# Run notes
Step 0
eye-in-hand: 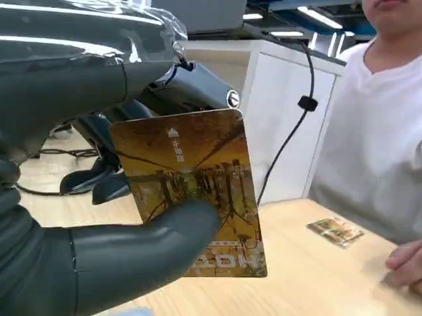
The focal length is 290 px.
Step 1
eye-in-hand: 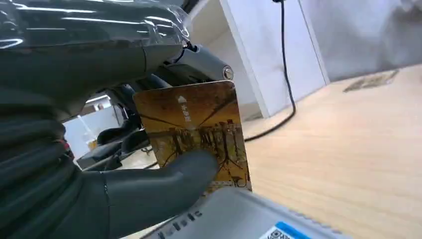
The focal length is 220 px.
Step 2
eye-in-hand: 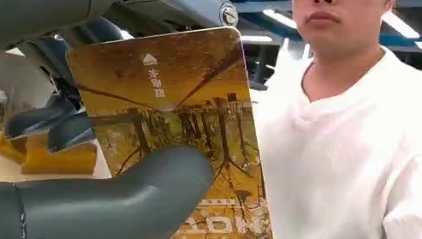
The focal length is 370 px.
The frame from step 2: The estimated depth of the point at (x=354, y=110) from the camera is 23.6 in.
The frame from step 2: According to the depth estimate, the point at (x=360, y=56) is 24.9 in from the camera.
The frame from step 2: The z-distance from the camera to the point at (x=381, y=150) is 22.0 in.
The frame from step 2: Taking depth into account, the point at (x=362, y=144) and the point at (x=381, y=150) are 1.1 in apart.
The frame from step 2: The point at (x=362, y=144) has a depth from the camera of 22.8 in.
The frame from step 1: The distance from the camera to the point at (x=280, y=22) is 16.3 in.
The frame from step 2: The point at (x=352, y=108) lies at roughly 23.7 in from the camera.
